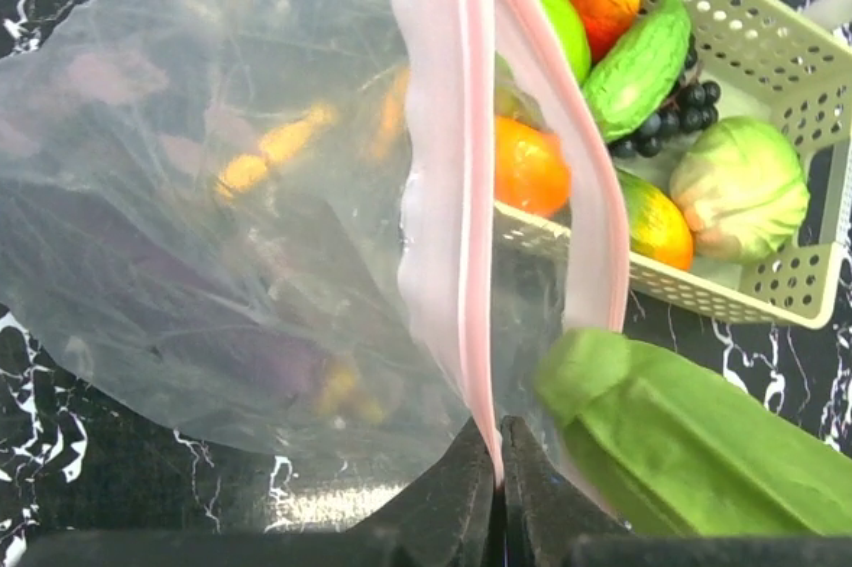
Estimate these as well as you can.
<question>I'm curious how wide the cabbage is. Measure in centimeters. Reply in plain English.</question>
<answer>Around 8.6 cm, I'd say.</answer>
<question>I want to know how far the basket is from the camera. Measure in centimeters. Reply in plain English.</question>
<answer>Roughly 48.3 cm.</answer>
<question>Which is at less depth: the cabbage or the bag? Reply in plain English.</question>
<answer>the bag</answer>
